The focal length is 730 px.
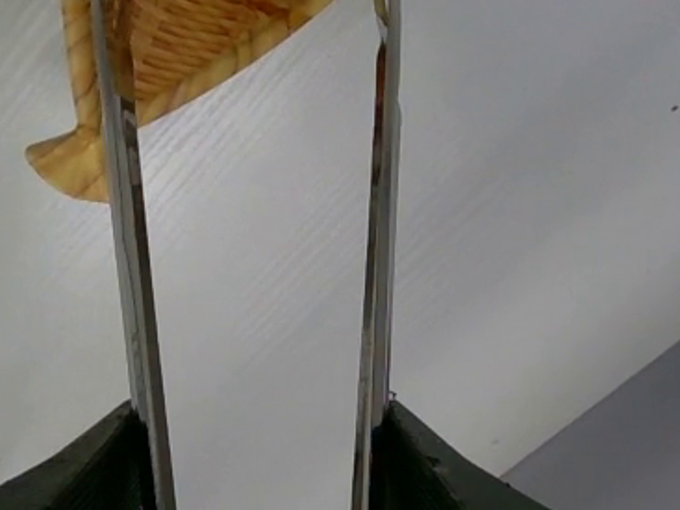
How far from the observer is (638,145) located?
335mm

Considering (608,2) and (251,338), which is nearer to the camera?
(608,2)

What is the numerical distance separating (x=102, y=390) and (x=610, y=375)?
270 mm

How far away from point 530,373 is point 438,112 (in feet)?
0.527

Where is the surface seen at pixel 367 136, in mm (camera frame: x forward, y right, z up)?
(304, 11, 48)

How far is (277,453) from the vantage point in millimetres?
383

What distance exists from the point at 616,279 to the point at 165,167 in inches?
8.92

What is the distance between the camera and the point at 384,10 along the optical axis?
0.899 ft

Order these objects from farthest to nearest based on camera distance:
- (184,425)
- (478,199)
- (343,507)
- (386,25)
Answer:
(343,507), (184,425), (478,199), (386,25)

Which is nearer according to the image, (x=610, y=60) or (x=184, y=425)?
(x=610, y=60)

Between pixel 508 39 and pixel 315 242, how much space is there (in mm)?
113

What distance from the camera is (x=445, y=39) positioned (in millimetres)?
292

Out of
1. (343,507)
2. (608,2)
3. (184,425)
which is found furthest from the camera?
(343,507)

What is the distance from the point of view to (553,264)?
0.358m

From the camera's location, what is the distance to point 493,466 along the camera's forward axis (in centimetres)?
42.3

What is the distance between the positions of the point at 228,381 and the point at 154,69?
167 millimetres

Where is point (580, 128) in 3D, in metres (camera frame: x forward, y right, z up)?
(0.325, 0.102, 0.053)

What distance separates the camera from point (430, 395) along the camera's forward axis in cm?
38.4

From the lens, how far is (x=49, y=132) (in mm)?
273

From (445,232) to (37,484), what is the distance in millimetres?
262

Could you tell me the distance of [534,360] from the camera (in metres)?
0.388

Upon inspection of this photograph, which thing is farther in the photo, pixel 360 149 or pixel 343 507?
pixel 343 507

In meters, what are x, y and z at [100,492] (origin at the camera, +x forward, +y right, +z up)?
(0.099, -0.034, -0.034)
